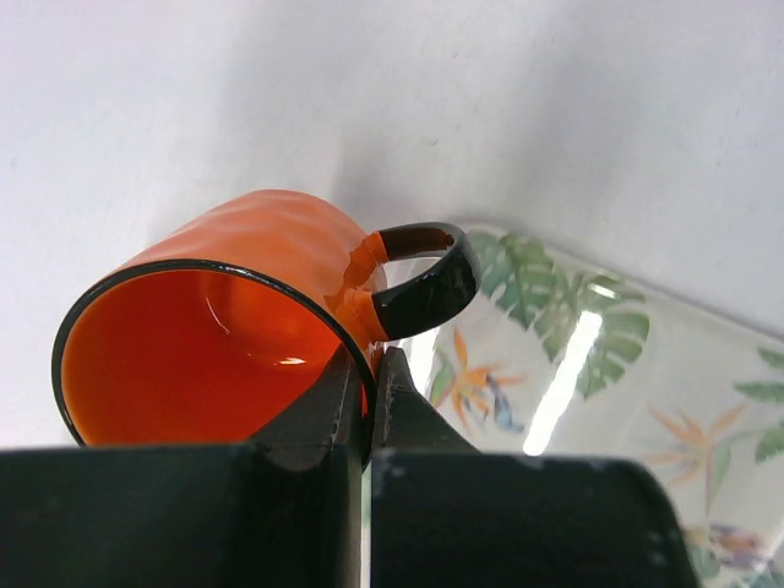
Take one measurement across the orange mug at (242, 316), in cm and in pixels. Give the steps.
True size ≈ 11.1 cm
Endpoints: (53, 354), (477, 271)
Apparent size = √((477 − 53)² + (354 − 271)²) = 432 px
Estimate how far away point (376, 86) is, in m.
0.309
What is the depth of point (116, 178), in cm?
35.1
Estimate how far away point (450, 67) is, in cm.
30.0
